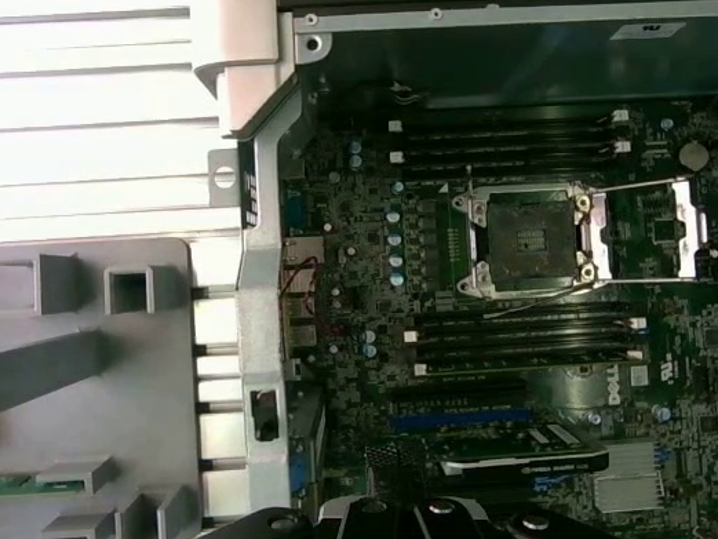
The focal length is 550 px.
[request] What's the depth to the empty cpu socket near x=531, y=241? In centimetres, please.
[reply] 36.2 centimetres
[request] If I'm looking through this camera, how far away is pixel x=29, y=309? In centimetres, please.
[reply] 33.7 centimetres
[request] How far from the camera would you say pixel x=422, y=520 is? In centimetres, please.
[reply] 10.6 centimetres
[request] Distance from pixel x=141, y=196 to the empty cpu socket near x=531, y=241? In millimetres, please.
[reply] 270 millimetres
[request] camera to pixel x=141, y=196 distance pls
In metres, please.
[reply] 0.382 metres
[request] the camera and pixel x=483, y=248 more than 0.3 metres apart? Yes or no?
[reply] Yes
